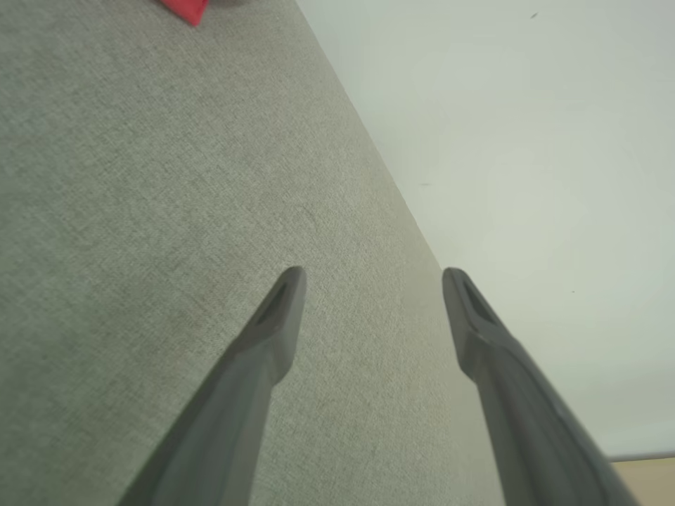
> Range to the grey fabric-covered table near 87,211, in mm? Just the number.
130
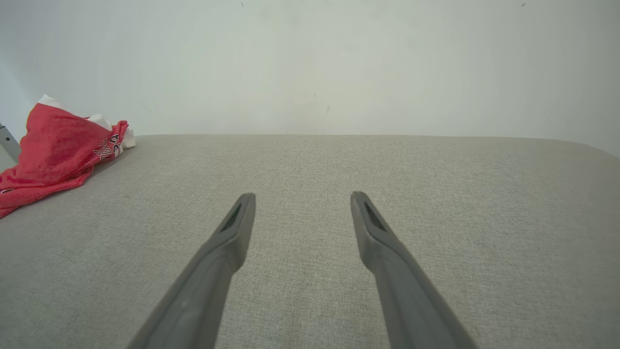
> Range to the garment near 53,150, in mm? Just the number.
336
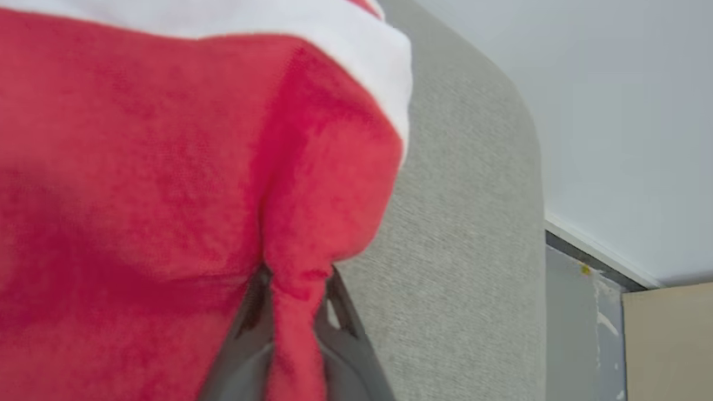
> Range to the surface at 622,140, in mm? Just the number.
593
